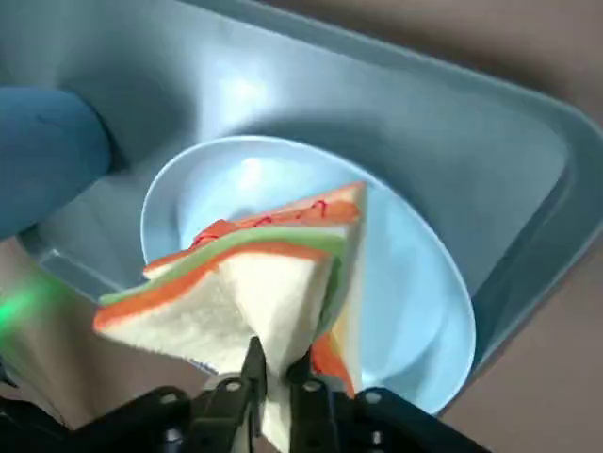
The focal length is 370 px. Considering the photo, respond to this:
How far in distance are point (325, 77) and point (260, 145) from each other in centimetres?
3.8

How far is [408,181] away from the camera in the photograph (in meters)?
0.15

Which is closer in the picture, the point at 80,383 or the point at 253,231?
the point at 253,231

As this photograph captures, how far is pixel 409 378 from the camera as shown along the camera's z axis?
19.1 centimetres

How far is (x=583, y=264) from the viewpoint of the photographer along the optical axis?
0.14 metres

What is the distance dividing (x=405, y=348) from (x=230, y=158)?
129 mm

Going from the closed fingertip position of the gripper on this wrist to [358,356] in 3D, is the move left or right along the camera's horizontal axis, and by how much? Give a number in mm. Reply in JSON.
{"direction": "right", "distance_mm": 34}

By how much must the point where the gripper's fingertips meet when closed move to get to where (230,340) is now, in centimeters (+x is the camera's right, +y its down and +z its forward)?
(-2.1, -0.8, -0.5)

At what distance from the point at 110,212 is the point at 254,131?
14.5cm

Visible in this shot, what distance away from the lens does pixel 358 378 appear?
16.4cm

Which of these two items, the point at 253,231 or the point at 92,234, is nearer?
the point at 253,231

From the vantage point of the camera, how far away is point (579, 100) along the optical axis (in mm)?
117

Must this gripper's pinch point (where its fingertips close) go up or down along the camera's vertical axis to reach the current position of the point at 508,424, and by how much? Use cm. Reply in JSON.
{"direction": "down", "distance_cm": 5.5}

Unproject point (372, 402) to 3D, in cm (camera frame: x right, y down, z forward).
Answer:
(2.0, 5.0, 10.3)

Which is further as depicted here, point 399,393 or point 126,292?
point 399,393

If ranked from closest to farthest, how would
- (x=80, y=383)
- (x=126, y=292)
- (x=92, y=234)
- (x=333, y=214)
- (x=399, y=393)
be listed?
(x=333, y=214) → (x=126, y=292) → (x=399, y=393) → (x=92, y=234) → (x=80, y=383)

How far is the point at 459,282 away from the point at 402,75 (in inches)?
3.22

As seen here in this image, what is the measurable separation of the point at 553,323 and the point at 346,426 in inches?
4.93

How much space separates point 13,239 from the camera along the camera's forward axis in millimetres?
356

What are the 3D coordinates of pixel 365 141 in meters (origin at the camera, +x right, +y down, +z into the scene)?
(0.026, -0.036, 0.150)

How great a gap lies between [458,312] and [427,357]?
0.04 m

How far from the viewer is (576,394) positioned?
17.4cm

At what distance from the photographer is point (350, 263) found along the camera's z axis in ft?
0.43

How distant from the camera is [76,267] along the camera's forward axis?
318 millimetres

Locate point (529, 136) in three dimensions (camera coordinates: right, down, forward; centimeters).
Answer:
(7.8, -3.1, 12.4)

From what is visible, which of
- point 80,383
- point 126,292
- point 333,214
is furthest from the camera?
point 80,383

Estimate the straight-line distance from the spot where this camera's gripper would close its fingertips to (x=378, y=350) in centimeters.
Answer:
6.4
